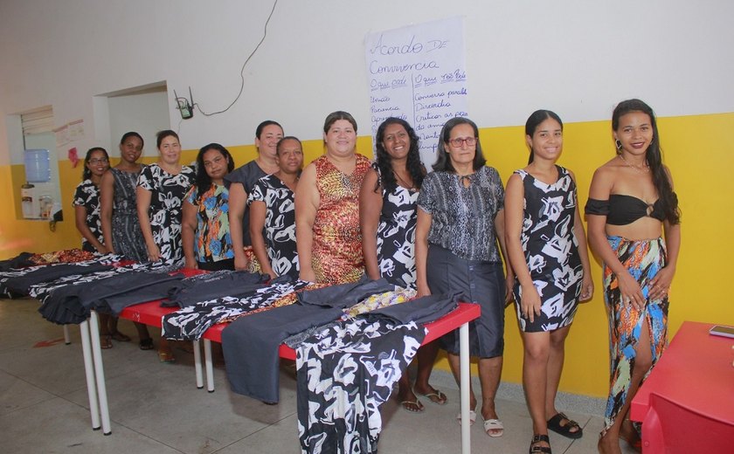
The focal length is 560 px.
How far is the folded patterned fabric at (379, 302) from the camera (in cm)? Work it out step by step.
Edge pixels: (344, 312), (416, 291)
True size: about 32.1 cm
Size in pixels = sqrt((416 - 344)^2 + (312 - 291)^2) = 75 px
Depth = focal length * true size / size in pixels = 560 * 32.1 / 75 = 239.7 cm
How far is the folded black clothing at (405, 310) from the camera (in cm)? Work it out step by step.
Edge pixels: (365, 317), (462, 300)
True size: about 38.3 cm
Size in pixels = sqrt((462 - 365)^2 + (317 - 300)^2) = 98 px
Depth = focal length * true size / size in pixels = 560 * 38.3 / 98 = 218.9 cm
